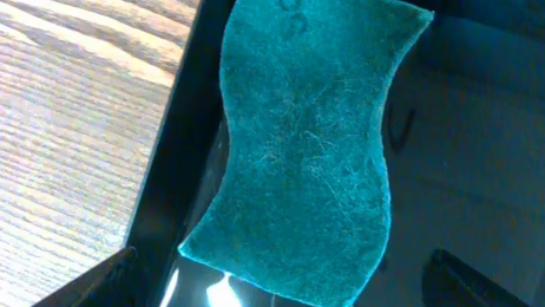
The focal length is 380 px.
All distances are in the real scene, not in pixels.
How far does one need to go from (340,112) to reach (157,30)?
94 mm

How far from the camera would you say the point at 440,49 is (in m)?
0.156

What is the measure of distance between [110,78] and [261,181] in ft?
0.292

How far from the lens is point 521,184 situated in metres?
0.156

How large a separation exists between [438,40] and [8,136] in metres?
0.197

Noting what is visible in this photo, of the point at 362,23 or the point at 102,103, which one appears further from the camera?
the point at 102,103

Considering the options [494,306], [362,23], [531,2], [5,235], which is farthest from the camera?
[5,235]

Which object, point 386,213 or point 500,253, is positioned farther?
point 500,253

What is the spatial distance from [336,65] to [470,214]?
0.283ft

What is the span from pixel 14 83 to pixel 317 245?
0.156 m

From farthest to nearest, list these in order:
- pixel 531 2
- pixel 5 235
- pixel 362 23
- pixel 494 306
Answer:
pixel 5 235, pixel 531 2, pixel 362 23, pixel 494 306

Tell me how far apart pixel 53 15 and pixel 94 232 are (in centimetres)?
10.1

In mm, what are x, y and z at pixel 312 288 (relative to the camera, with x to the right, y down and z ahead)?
(14, 47, 136)

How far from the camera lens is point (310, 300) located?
0.136 metres

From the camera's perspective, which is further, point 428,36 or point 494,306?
point 428,36

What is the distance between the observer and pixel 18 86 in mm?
178

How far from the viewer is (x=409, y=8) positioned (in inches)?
5.02

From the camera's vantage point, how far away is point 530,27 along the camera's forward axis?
0.153m

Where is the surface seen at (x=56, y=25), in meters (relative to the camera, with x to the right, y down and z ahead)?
(-0.099, -0.059, 0.175)

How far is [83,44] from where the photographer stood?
17.4 centimetres

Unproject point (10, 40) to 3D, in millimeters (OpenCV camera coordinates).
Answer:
(-122, -52, 177)

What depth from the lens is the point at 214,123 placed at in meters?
0.167

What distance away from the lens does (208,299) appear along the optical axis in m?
0.170
